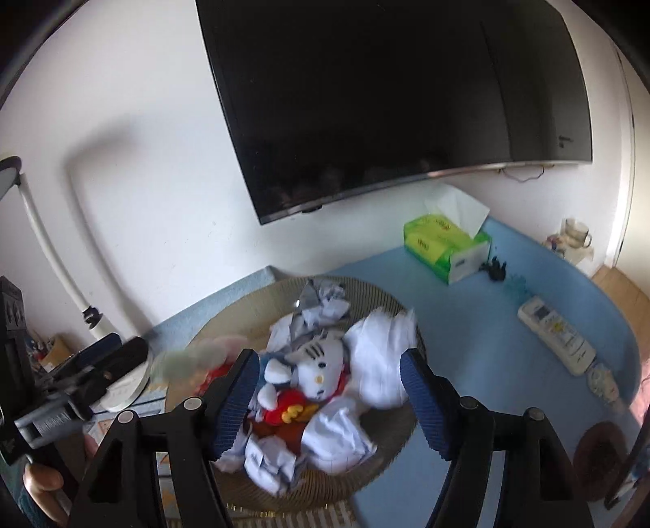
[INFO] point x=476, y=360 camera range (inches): 9.8
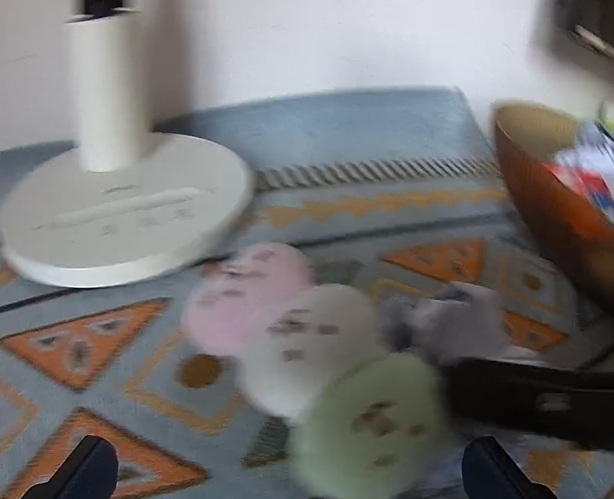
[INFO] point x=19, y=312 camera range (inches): 6.4
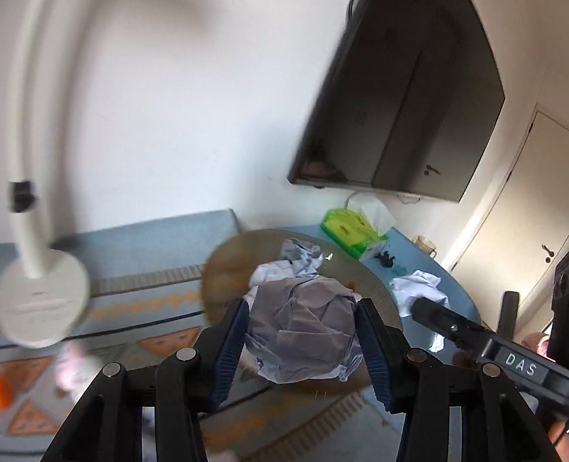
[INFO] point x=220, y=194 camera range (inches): 17.3
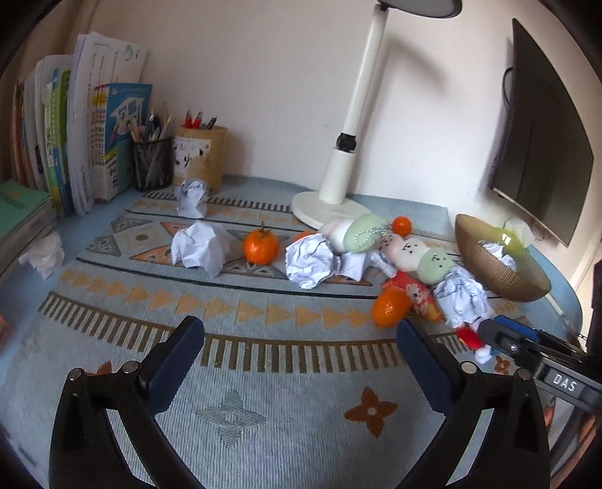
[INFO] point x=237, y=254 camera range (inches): 10.4
